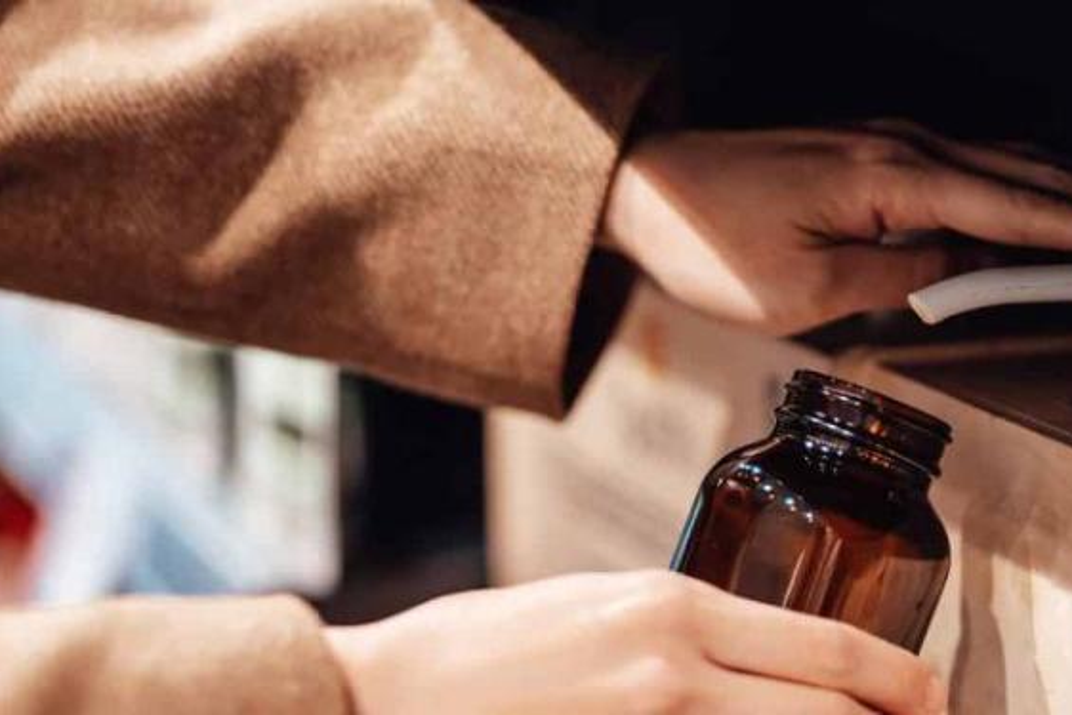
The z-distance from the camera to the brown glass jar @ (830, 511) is 0.966 metres.
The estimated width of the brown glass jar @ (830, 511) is 0.071 metres.
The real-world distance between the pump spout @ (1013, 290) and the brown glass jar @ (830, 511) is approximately 0.083 metres.
